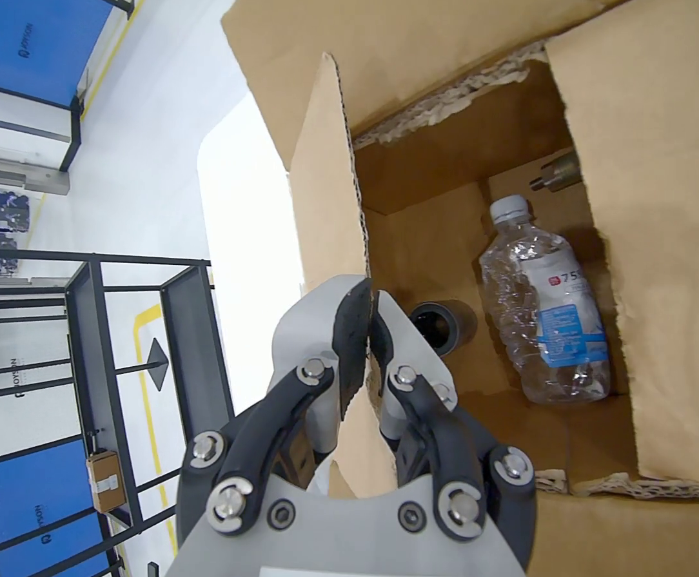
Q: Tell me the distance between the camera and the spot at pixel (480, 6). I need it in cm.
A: 16 cm
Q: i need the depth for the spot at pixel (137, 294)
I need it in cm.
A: 239 cm
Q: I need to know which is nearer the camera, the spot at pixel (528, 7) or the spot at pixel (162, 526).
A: The spot at pixel (528, 7)
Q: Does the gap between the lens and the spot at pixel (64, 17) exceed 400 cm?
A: No
